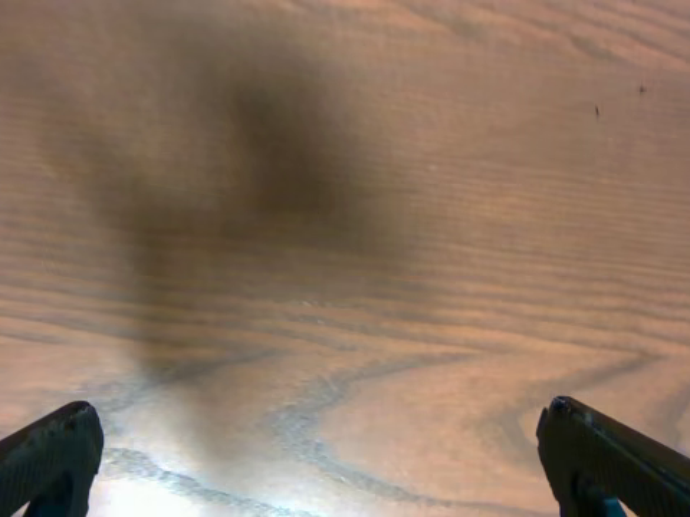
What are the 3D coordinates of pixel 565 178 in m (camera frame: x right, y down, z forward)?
(0.127, -0.046, 0.275)

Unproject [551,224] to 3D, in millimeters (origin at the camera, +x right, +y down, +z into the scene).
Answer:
(116, -19, 268)

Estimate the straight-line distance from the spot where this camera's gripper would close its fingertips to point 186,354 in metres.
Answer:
0.13

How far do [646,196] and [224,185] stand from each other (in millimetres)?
247

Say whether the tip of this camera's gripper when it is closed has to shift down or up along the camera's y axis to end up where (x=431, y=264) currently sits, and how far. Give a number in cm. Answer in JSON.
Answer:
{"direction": "up", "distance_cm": 3.0}

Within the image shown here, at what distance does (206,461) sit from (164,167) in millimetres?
139

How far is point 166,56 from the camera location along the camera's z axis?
23.0 cm

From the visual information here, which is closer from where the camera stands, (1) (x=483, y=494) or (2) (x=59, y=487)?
(2) (x=59, y=487)

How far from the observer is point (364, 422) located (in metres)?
0.23

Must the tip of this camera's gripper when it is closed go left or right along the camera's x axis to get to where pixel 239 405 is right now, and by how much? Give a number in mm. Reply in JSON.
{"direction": "left", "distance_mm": 43}

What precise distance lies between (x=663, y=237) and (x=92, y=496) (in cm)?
33.1

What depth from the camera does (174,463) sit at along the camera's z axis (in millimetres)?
203

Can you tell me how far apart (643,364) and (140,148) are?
11.51 inches

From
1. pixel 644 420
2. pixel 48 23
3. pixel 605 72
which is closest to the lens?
pixel 48 23

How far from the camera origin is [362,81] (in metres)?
0.25

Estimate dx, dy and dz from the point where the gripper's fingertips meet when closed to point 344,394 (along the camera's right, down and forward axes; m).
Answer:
(0.005, 0.032, 0.130)

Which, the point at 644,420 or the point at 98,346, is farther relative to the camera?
the point at 644,420

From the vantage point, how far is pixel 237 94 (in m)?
0.24

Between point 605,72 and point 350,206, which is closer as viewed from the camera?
point 350,206

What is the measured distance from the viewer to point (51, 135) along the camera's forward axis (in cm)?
21.1

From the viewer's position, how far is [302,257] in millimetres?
231

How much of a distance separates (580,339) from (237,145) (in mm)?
210

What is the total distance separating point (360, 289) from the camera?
0.23m

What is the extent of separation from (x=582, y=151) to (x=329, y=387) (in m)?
0.20

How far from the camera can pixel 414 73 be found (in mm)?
262

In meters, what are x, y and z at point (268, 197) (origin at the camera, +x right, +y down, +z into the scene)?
(-0.039, -0.030, 0.231)

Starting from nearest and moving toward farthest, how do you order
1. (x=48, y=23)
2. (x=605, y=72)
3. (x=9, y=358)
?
(x=9, y=358)
(x=48, y=23)
(x=605, y=72)
